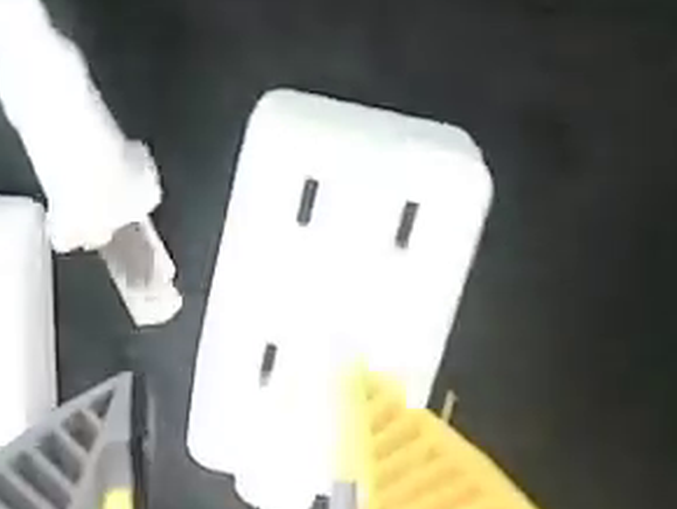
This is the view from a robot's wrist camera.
* **measured depth of pixel column 479, row 15 (cm):** 14.4
* **pixel column 484, row 360 distance from lens (cm):** 15.8
* **pixel column 454, row 33 to pixel column 302, row 19 dist (cm):** 2.0
* **line length pixel column 484, row 360 to pixel column 479, row 15 (cm):** 4.9
* **measured depth of pixel column 178, row 122 (cm):** 14.8
* **pixel column 675, row 440 camera distance (cm):** 16.2
* **Distance (pixel column 178, row 122, pixel column 675, row 440) (cm):** 8.5
* **pixel column 454, row 33 distance from viewpoint (cm):** 14.5
